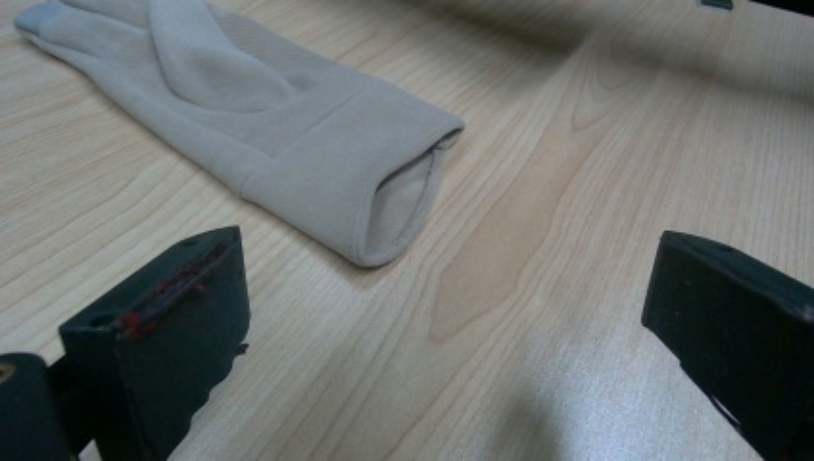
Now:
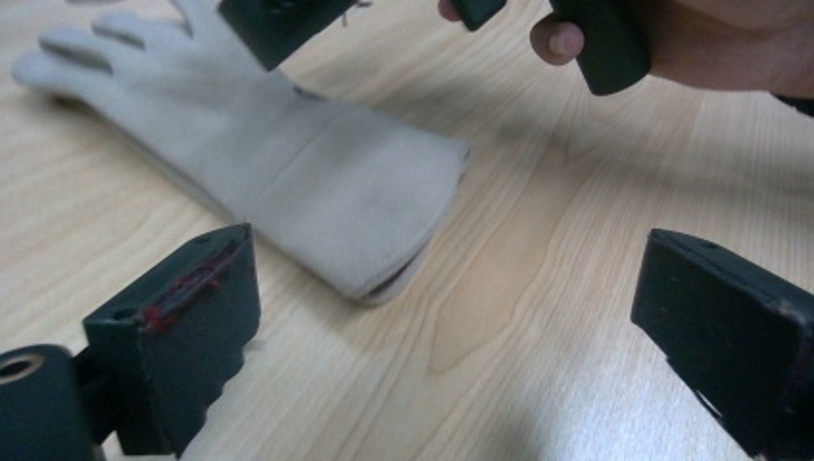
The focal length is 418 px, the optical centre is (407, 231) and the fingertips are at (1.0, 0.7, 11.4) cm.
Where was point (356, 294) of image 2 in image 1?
[355, 258]
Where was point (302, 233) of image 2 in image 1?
[299, 203]
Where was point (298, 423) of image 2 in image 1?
[294, 388]
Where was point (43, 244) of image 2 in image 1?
[23, 201]
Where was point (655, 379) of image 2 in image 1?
[660, 351]
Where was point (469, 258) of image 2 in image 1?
[472, 224]
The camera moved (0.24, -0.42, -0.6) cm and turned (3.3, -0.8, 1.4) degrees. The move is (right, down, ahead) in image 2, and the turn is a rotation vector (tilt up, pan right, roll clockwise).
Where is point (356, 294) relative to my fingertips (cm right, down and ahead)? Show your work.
Match in image 1: (355, 258)
Lens distortion: small
Corrected for the turn = (355, 258) rotated by (-3.3, 0.8, -1.4) degrees = (362, 283)
Parallax in y = 283 − 294 = -11 px
Pixels from centre = 283 − 231 = 52 px
Depth = (focal length × move down − pixels from centre × move ahead) ÷ parallax = (418 × (-0.42) − 52 × (-0.6)) ÷ (-11) = (-175.56 − (-31.2)) ÷ (-11) = -144.36 ÷ (-11) = 13.1 cm
Right of the camera = (x − centre x) × depth ÷ focal length = (356 − 407) × 13.1 ÷ 418 = -1.6 cm
Down from the camera = (y − centre y) × depth ÷ focal length = (294 − 231) × 13.1 ÷ 418 = 2.0 cm
From the fingertips = (right, down, depth) − fingertips = (-1.6, 2.0, 13.1) − (1.0, 0.7, 11.4) = (-2.6, 1.3, 1.7) cm
Would closing now pinch that exact spot? maybe
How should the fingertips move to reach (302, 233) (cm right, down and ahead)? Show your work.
Match in image 1: (299, 203)
Lens distortion: small
Corrected for the turn = (299, 203) rotated by (-3.3, 0.8, -1.4) degrees = (305, 230)
Parallax in x = 305 − 302 = 3 px, too small to triangulate
Depth ≈ 15.8 cm
Right of the camera = (x − centre x) × depth ÷ focal length = (302 − 407) × 15.8 ÷ 418 = -4.0 cm
Down from the camera = (y − centre y) × depth ÷ focal length = (233 − 231) × 15.8 ÷ 418 = 0.1 cm
From the fingertips = (right, down, depth) − fingertips = (-4.0, 0.1, 15.8) − (1.0, 0.7, 11.4) = (-5.0, -0.6, 4.4) cm
Would closing now pinch that exact spot? no
